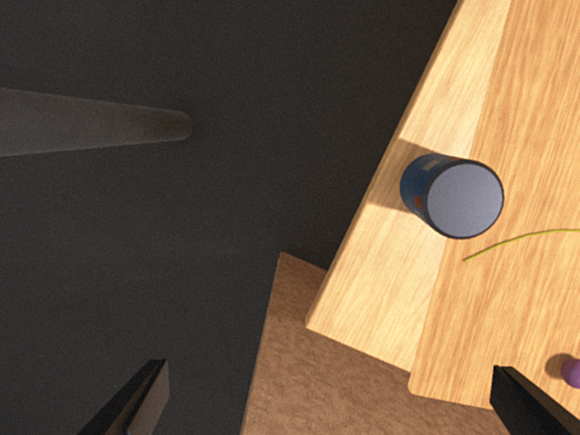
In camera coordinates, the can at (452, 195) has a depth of 40.4 centimetres.
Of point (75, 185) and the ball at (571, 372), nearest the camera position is the ball at (571, 372).
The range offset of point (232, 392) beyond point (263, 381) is 87.4 centimetres.
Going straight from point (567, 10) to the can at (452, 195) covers 25.4 centimetres.
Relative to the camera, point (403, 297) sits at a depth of 54.0 centimetres.
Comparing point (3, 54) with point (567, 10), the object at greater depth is point (3, 54).
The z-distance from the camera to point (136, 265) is 154.0 centimetres.
